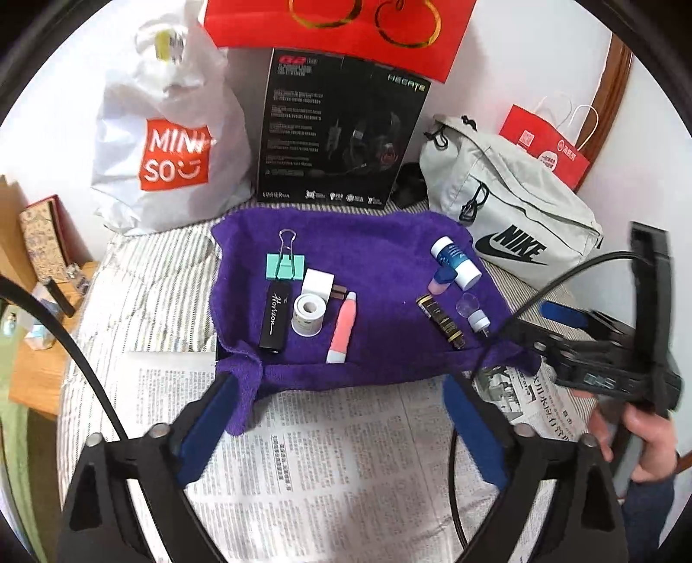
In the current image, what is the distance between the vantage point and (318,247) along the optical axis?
32.9cm

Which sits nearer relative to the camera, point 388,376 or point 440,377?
point 388,376

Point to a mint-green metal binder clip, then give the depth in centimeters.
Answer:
(286,264), 28.3 centimeters

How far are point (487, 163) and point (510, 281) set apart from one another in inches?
8.19

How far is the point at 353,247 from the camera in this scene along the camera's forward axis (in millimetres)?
343

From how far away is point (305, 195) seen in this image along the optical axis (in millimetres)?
378

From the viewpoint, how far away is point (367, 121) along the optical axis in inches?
11.71

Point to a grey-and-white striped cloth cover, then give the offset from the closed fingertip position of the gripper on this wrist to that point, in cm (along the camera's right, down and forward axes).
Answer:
(143, 286), offset (-23.1, -5.2, 11.6)

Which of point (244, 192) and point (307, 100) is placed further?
point (244, 192)

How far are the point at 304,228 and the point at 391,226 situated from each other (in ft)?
0.388

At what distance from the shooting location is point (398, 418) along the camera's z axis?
0.738ft

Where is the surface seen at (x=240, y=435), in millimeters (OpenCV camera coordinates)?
(-83, 110, 186)

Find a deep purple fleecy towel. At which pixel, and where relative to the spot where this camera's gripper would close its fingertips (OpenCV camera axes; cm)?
[368,243], offset (3.6, -11.3, 22.1)

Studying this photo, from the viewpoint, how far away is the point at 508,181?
0.326 meters

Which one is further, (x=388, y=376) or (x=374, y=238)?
(x=374, y=238)

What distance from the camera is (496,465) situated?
6.1 centimetres

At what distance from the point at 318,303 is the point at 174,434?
0.607 feet

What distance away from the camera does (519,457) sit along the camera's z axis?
5.6 centimetres

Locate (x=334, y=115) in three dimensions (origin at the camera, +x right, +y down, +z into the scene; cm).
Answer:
(-0.9, -23.9, 28.3)
